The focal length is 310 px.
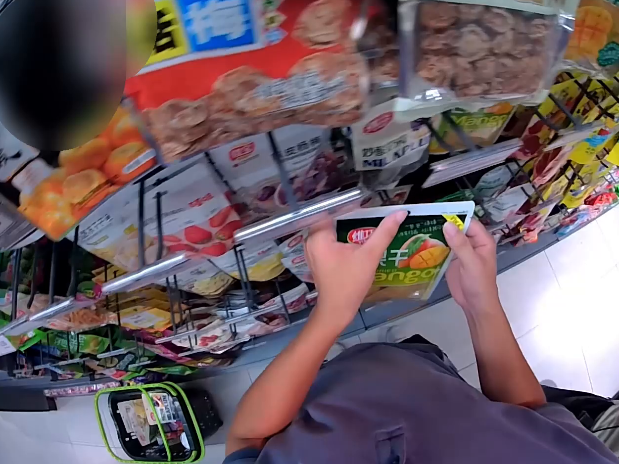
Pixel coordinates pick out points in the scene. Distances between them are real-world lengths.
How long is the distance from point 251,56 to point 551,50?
0.741ft

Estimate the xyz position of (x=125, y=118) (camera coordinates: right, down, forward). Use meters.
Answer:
(-0.120, -0.071, 0.161)

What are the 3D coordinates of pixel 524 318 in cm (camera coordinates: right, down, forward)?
(125.4, 52.9, 141.5)

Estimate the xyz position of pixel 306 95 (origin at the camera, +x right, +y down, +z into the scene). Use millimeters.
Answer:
(-3, -81, 168)

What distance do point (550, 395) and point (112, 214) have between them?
137.1 centimetres

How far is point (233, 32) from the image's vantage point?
0.120 meters

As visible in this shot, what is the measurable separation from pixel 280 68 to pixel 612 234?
92.36 inches

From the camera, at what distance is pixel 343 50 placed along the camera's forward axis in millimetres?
154

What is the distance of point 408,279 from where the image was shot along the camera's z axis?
1.311ft

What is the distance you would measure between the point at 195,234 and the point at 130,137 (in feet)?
0.853

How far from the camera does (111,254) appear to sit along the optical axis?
17.97 inches

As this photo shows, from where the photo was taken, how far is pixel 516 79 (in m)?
0.171

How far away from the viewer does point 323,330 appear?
1.066 feet

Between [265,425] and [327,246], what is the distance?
0.240 m

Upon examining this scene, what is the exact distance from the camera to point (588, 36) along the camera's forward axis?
15.9cm

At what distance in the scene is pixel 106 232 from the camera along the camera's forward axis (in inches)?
16.20

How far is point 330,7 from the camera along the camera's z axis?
4.71 inches
